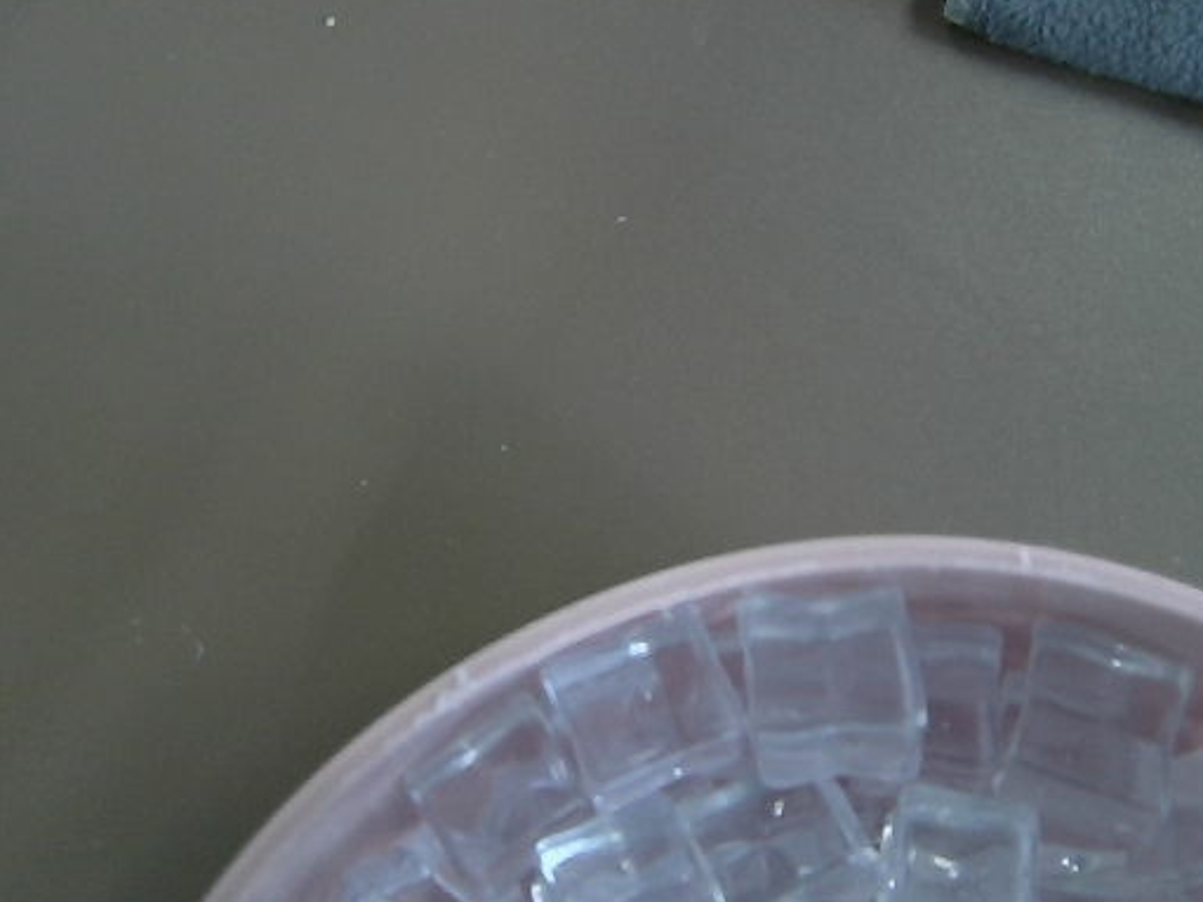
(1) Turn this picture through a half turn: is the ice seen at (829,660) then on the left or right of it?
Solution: left
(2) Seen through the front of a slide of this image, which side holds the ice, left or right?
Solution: right
